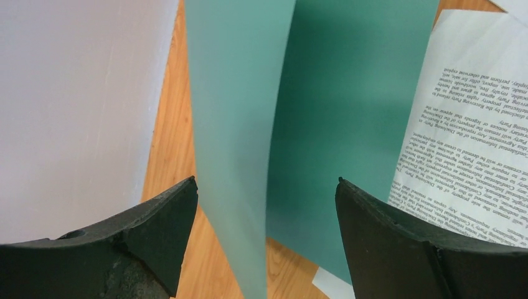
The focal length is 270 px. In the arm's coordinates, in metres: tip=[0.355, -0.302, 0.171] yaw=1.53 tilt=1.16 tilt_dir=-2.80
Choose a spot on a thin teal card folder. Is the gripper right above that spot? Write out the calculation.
Thin teal card folder: at (303, 88)
Spot straight below the gripper: (364, 185)
Gap right in the image ≈ -0.064 m
Gap up in the image ≈ 0.110 m
Image right, in the arm's axes = (cos(yaw), sin(yaw)) = (cos(1.53), sin(1.53)) = (0.041, 0.999)
Image up, in the arm's axes = (-sin(yaw), cos(yaw)) = (-0.999, 0.041)
Move = gap right × image right + gap up × image up = -0.064 × (0.041, 0.999) + 0.110 × (-0.999, 0.041) = (-0.113, -0.059) m
Target = tip + move = (0.355, -0.302) + (-0.113, -0.059) = (0.242, -0.361) m
Length of the move = √((-0.113)² + (-0.059)²) = 0.127 m
Lined up (within 0.02 m)? 0.127 ≥ 0.02, so no
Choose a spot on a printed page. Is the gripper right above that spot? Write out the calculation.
Printed page: at (461, 182)
Spot straight below the gripper: (364, 185)
Gap right in the image ≈ 0.079 m
Gap up in the image ≈ 0.004 m
Image right, in the arm's axes = (cos(yaw), sin(yaw)) = (cos(1.53), sin(1.53)) = (0.041, 0.999)
Image up, in the arm's axes = (-sin(yaw), cos(yaw)) = (-0.999, 0.041)
Move = gap right × image right + gap up × image up = 0.079 × (0.041, 0.999) + 0.004 × (-0.999, 0.041) = (-0.001, 0.079) m
Target = tip + move = (0.355, -0.302) + (-0.001, 0.079) = (0.354, -0.223) m
Length of the move = √((-0.001)² + 0.079²) = 0.079 m
Lined up (within 0.02 m)? 0.079 ≥ 0.02, so no
